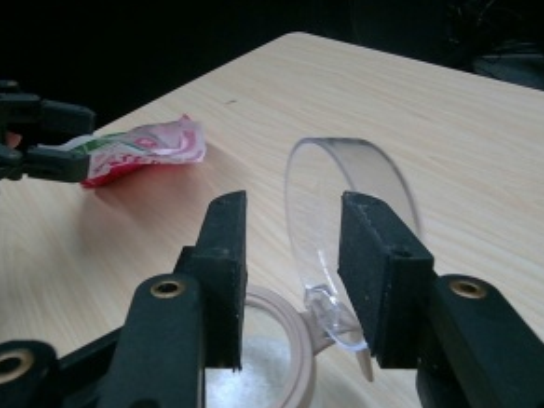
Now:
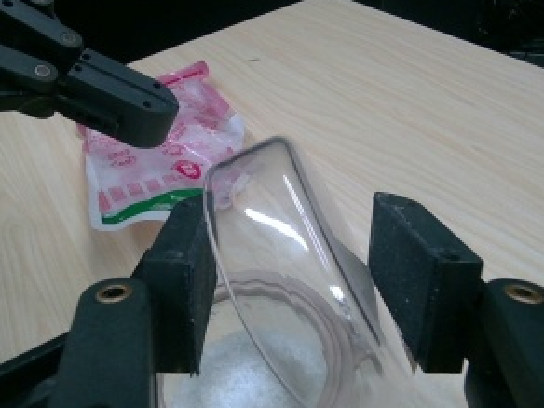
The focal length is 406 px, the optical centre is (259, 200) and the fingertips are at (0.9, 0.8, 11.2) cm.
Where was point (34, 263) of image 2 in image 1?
[53, 307]
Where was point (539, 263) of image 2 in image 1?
[489, 252]
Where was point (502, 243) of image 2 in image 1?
[456, 238]
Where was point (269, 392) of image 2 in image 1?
[254, 382]
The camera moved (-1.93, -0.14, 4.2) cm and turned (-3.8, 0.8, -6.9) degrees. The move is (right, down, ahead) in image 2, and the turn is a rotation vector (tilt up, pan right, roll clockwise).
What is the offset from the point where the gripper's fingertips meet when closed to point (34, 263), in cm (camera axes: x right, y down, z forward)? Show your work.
In image 1: (53, 307)
Lens distortion: small
With the camera's turn undone = (53, 307) rotated by (3.8, -0.8, 6.9) degrees = (39, 254)
Parallax in y = 254 − 263 = -9 px, too small to triangulate
Estimated depth ≈ 30.3 cm
Right of the camera = (x − centre x) × depth ÷ focal length = (34 − 259) × 30.3 ÷ 406 = -16.8 cm
Down from the camera = (y − centre y) × depth ÷ focal length = (263 − 200) × 30.3 ÷ 406 = 4.7 cm
From the fingertips = (right, down, depth) − fingertips = (-16.8, 4.7, 30.3) − (0.9, 0.8, 11.2) = (-17.7, 3.9, 19.1) cm
Between the fingers? no
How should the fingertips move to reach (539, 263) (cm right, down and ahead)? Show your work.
In image 1: (489, 252)
Lens distortion: small
With the camera's turn undone = (489, 252) rotated by (3.8, -0.8, 6.9) degrees = (474, 251)
Parallax in x = 474 − 539 = -65 px
Pixels from centre = 474 − 259 = 215 px
Depth = (focal length × move right − pixels from centre × move ahead) ÷ parallax = (406 × (-1.93) − 215 × 4.2) ÷ (-65) = (-783.58 − 903) ÷ (-65) = -1686.58 ÷ (-65) = 25.9 cm
Right of the camera ≈ 18.1 cm
Down from the camera ≈ 4.1 cm
From the fingertips = (right, down, depth) − fingertips = (18.1, 4.1, 25.9) − (0.9, 0.8, 11.2) = (17.2, 3.3, 14.7) cm
Between the fingers? no
